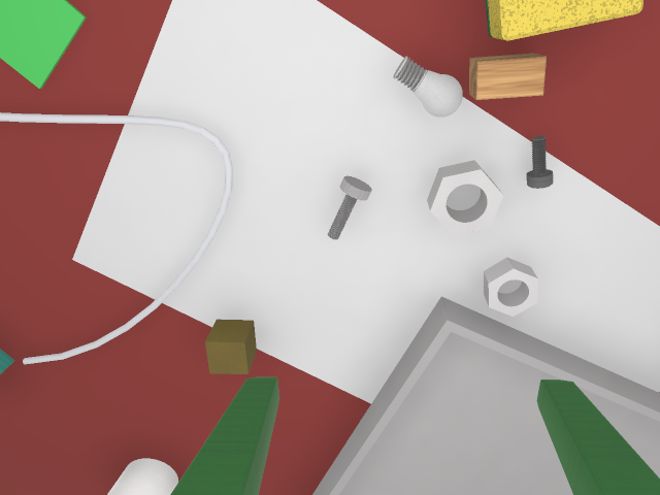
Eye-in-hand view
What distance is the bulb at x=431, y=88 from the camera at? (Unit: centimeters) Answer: It's about 26.5 centimeters away.
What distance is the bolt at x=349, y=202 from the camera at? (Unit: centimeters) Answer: It's about 30.5 centimeters away.
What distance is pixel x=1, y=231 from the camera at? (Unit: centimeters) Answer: It's about 34.9 centimeters away.
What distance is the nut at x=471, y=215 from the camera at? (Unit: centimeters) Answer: It's about 30.3 centimeters away.
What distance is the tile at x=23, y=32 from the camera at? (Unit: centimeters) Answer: It's about 29.0 centimeters away.
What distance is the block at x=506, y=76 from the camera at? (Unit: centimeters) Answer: It's about 25.5 centimeters away.
